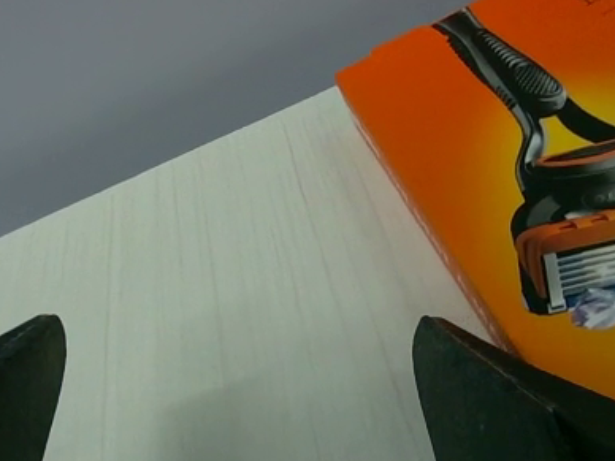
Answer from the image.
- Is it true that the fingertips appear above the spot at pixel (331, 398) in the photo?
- Yes.
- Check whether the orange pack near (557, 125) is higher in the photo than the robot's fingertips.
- Yes.
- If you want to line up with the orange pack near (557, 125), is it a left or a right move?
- To bring the tool in line with the orange pack near (557, 125), nudge it right.
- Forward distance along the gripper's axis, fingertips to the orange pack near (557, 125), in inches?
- Along where the gripper points, the separation between its tips and the orange pack near (557, 125) is 1.6 in.
